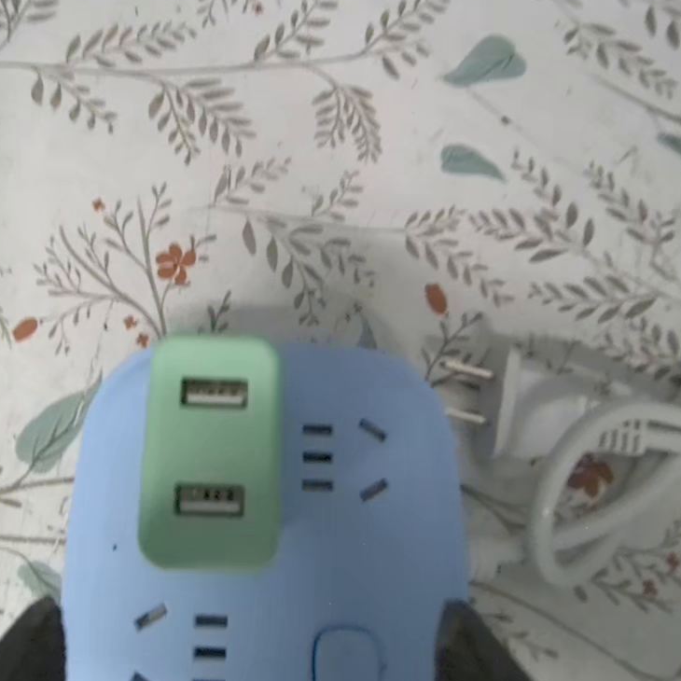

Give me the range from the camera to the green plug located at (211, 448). 4.5 inches
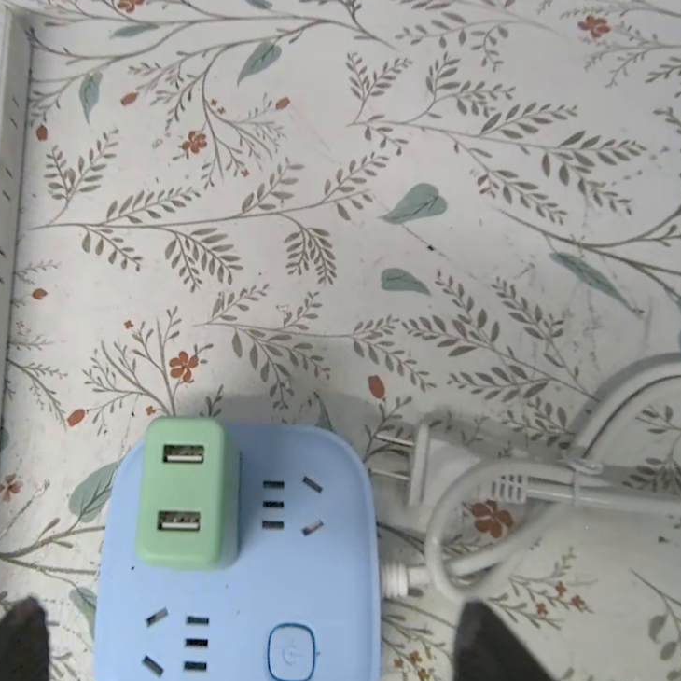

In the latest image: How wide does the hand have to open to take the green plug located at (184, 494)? 1.1 inches
